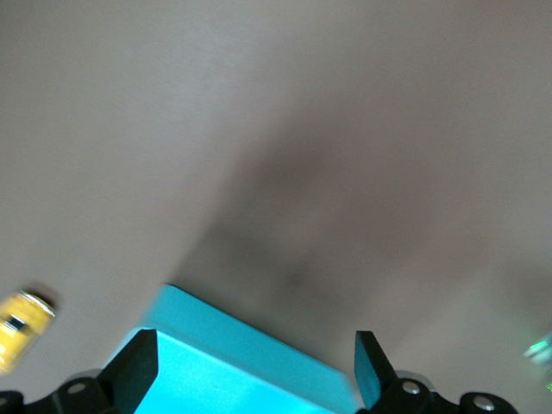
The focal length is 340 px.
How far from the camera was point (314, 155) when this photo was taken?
14.83 inches

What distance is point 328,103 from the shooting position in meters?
0.359

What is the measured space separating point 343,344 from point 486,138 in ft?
1.072

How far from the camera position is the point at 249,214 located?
392 mm

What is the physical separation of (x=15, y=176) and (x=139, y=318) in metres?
0.215

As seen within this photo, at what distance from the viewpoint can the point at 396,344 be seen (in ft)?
1.596

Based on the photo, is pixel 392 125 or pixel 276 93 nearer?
pixel 276 93

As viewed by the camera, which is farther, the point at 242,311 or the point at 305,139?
the point at 242,311

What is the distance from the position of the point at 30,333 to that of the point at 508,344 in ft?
2.200

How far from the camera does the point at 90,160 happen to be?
353mm

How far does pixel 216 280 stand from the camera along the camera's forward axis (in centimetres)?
41.8

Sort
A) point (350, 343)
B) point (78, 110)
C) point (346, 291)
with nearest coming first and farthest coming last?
1. point (78, 110)
2. point (346, 291)
3. point (350, 343)

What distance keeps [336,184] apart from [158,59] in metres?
0.229

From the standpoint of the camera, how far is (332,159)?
38.0 cm

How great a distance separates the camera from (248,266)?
41.6cm

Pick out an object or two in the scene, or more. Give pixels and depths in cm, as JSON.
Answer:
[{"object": "box", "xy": [251, 366], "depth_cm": 35.3}]

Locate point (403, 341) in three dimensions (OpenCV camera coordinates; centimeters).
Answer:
(18.2, 19.2, 48.6)

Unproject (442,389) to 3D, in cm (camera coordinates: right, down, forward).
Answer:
(26.2, 28.6, 52.9)
